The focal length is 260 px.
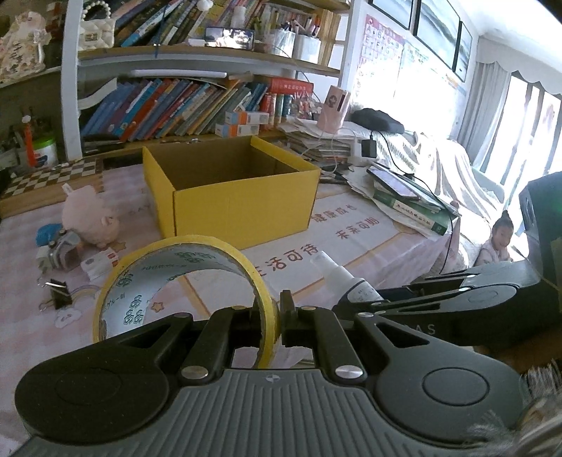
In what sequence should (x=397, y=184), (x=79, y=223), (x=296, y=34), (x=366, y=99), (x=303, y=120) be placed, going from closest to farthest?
(x=79, y=223)
(x=397, y=184)
(x=296, y=34)
(x=303, y=120)
(x=366, y=99)

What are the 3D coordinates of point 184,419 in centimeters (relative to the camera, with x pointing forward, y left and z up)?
(4.2, 1.8, -3.8)

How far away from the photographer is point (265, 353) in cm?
9.1

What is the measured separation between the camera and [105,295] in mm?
106

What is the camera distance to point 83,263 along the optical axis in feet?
0.98

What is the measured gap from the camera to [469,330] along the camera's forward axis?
0.09 m

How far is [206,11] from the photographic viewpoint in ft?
1.86

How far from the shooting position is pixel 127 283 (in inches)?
4.58

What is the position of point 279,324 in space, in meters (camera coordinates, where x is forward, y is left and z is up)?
(0.102, -0.003, -0.037)

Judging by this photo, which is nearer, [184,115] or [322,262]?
[322,262]

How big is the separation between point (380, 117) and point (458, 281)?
144.2 cm

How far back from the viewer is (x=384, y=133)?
4.488 ft

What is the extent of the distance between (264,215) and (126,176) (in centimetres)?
41.4

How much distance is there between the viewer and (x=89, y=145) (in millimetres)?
566

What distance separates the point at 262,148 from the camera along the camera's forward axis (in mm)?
523

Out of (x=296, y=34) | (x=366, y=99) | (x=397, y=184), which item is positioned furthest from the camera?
(x=366, y=99)

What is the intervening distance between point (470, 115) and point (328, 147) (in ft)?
11.19

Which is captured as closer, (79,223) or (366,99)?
(79,223)

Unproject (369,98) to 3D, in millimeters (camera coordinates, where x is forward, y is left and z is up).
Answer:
(1455, -634, 869)

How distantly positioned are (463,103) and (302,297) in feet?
12.20

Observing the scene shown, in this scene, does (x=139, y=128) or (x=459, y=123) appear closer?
(x=139, y=128)

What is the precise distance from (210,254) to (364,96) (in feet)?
5.52

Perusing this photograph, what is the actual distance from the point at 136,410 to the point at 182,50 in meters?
0.79
